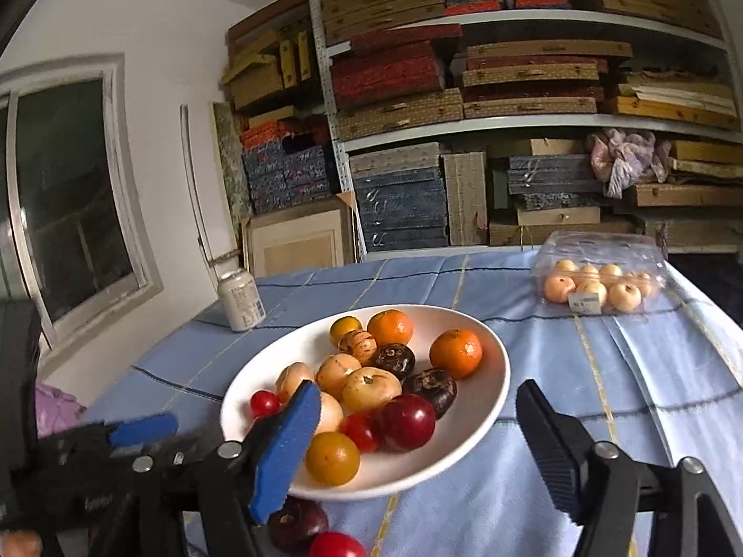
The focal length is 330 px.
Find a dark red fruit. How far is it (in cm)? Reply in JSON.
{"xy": [409, 418], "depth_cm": 20.3}
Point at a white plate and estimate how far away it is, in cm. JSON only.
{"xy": [385, 473], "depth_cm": 20.1}
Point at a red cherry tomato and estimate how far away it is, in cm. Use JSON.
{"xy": [338, 556], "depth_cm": 13.2}
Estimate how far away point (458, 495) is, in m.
0.185
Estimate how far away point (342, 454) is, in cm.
18.3
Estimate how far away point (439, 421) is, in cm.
24.4
